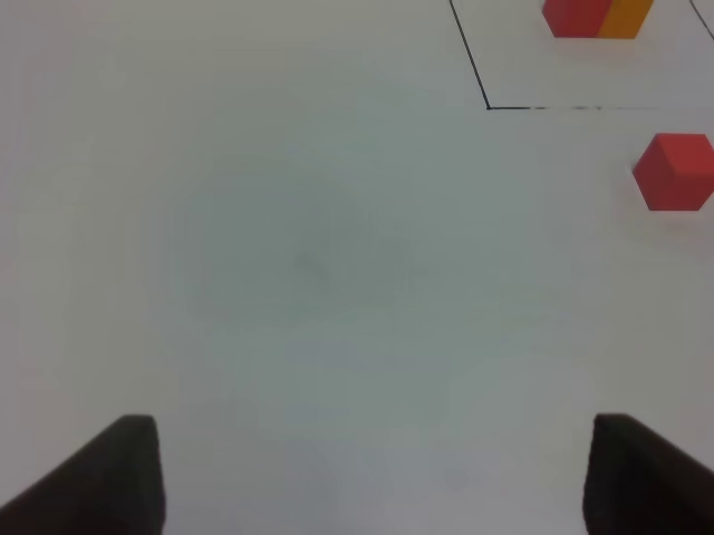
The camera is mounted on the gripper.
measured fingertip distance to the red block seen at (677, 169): 16.1 inches.
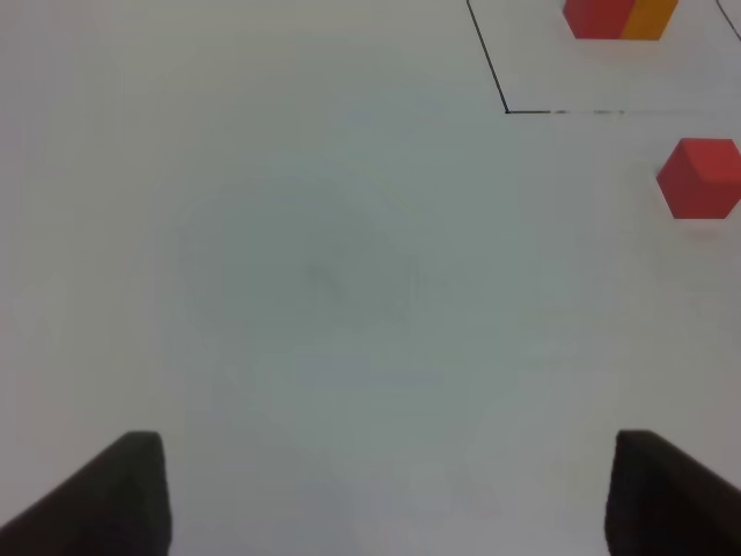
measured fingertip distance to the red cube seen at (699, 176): 16.1 inches.
